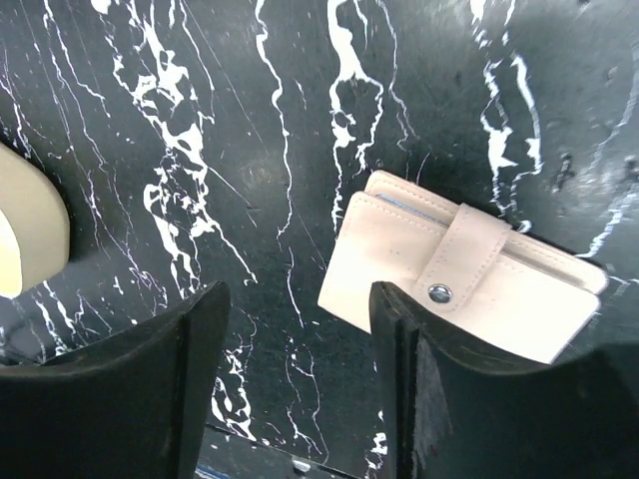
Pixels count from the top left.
Pushing it toward the image centre, which direction does the metal snap go: left or right?
left

Should the camera pan left to bring the metal snap to the centre of the shot?
no

